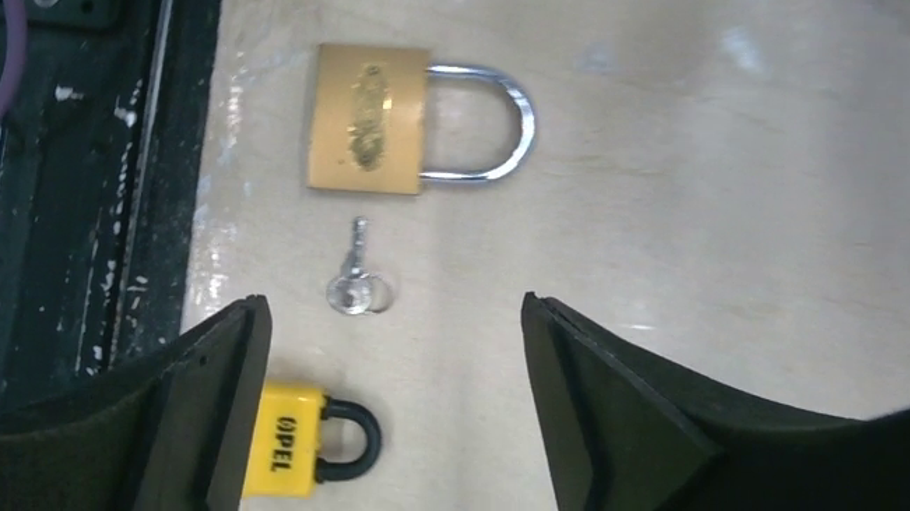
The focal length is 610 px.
Prompt: Would the hand remain short of the padlock at (371, 78) following a 0.09 meters forward move along its axis?
Response: yes

Prompt: What lateral offset do the fingertips have to make up to be aligned with the padlock at (371, 78)? Round it. Reply in plain English.
Response: The side-to-side move that centers the gripper on the padlock at (371, 78) is 0.01 meters to the left.

